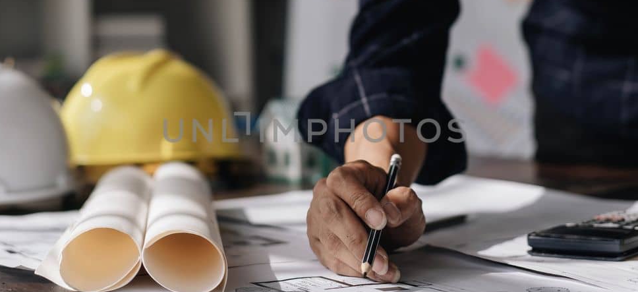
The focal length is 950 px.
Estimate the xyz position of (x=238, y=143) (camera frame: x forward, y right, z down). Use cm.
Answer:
(137, -12, 0)

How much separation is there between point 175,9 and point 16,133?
2302mm

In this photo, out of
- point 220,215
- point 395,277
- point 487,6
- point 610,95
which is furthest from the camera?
point 487,6

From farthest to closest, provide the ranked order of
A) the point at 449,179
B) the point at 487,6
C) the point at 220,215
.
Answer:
the point at 487,6 → the point at 449,179 → the point at 220,215

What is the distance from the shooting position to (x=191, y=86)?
1.31 m

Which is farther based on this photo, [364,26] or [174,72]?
[174,72]

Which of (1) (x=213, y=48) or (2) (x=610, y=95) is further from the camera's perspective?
(1) (x=213, y=48)

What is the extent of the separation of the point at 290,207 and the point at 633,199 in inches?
14.4

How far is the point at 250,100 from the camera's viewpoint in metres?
3.11

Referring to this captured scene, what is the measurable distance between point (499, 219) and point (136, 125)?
543mm

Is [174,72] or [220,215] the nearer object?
[220,215]

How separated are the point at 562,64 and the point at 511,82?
927mm

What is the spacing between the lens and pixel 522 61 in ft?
7.89

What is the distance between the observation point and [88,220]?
2.29 feet

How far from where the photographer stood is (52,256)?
2.21ft

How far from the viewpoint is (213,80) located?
3234mm

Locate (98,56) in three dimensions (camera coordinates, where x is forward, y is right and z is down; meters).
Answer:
(2.92, -0.68, -0.27)

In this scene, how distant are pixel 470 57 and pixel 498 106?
16 cm

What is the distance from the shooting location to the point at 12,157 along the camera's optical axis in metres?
1.09

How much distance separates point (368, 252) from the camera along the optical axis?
672 millimetres

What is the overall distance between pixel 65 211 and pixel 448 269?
0.55 meters

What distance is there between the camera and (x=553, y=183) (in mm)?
1190

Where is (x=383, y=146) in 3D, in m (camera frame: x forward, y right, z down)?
(0.90, 0.06, 0.00)
